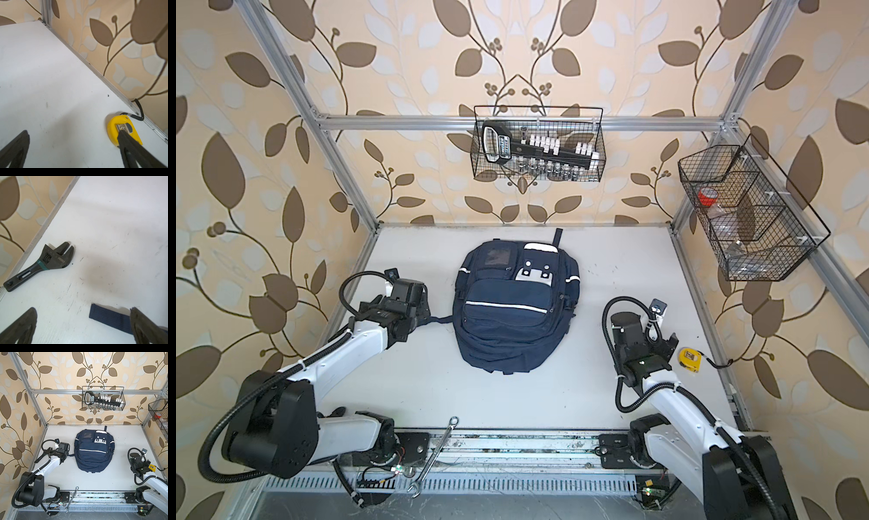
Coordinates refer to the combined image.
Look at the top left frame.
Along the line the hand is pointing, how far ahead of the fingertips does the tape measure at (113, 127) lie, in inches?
2.7 in
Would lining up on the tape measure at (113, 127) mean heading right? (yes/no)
yes
